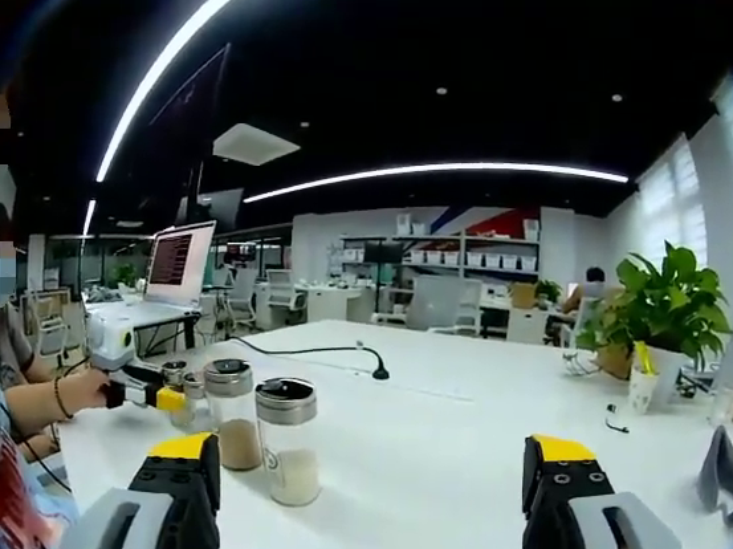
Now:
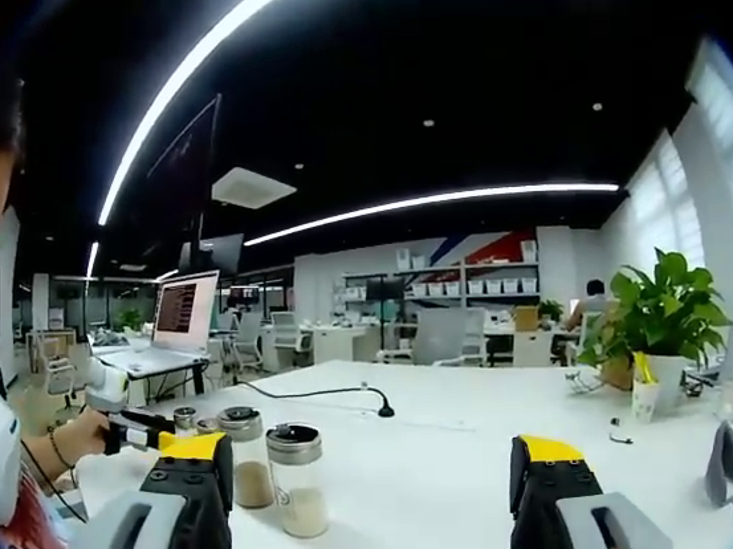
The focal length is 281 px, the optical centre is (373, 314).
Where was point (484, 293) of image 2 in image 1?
[482, 266]
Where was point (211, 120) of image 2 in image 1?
[217, 70]
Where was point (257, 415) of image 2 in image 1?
[247, 369]
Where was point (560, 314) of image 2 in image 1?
[557, 296]
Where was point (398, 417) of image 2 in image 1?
[393, 380]
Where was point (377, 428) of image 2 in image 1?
[371, 390]
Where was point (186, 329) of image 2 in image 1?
[179, 282]
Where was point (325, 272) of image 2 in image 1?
[323, 232]
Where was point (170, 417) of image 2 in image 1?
[159, 371]
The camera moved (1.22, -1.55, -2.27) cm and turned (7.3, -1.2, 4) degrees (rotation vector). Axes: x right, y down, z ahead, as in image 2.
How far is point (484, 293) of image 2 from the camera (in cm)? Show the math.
In image 1: (482, 266)
Lens distortion: small
Without the rotation = (482, 266) rotated by (-7.3, 1.2, -4) degrees = (485, 294)
Parallax in x = 485 - 484 = 1 px, too small to triangulate
Depth by eye ≈ 486.4 cm
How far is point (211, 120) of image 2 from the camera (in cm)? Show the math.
In image 1: (217, 70)
Lens distortion: too large to triangulate
Depth by eye ≈ 53.1 cm
